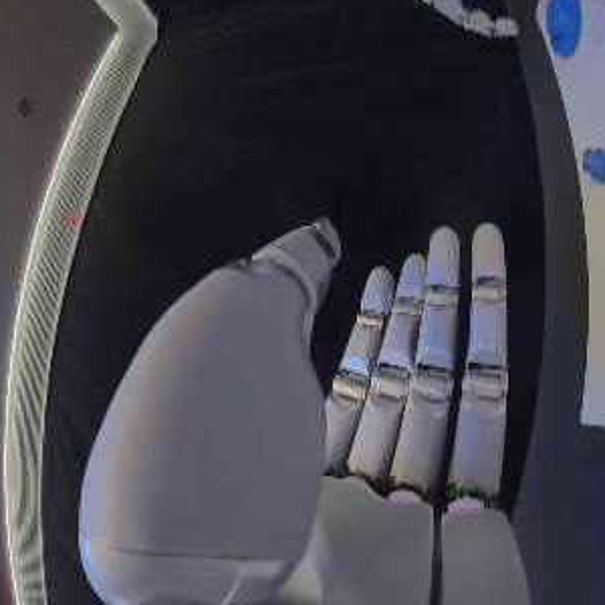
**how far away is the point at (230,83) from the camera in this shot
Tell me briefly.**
Estimated at 63.6 centimetres.

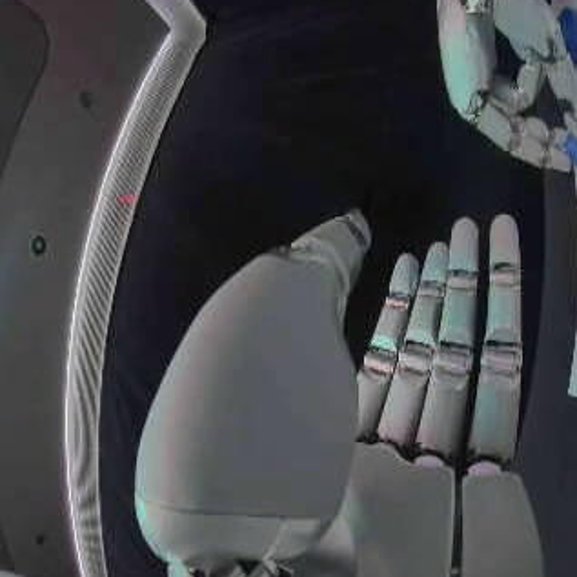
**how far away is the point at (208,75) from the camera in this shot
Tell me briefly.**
Estimated at 94.9 centimetres.

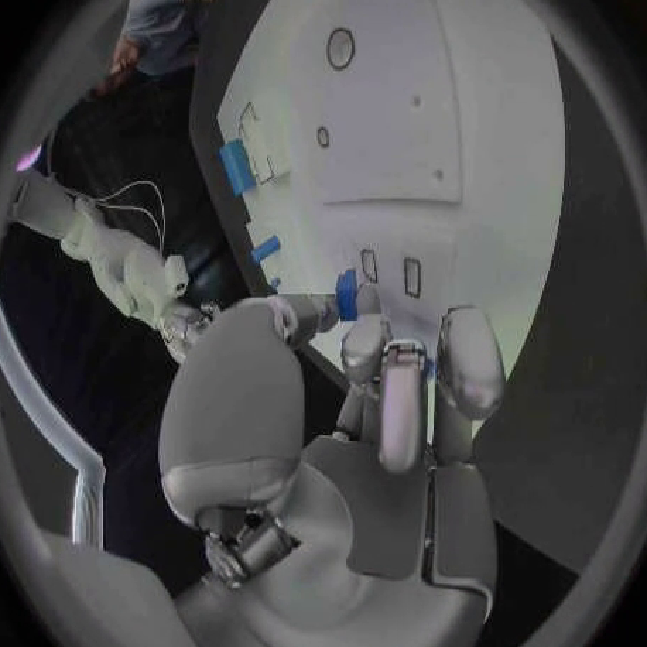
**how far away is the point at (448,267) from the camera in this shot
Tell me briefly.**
Estimated at 9.6 centimetres.

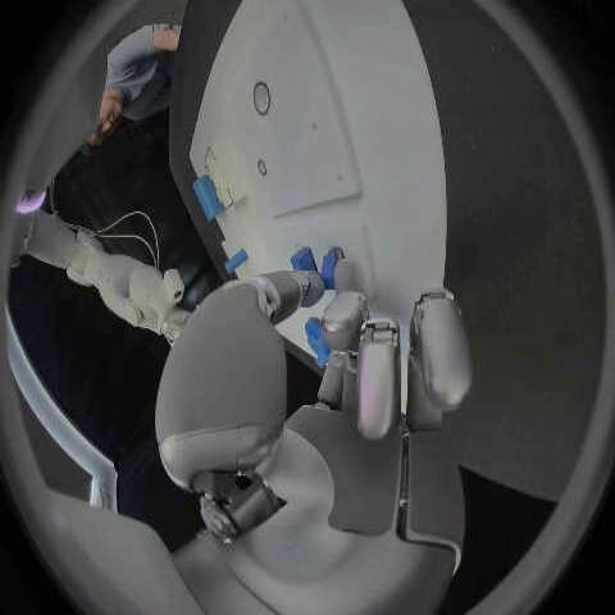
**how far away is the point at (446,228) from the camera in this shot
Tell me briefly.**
Estimated at 7.6 centimetres.

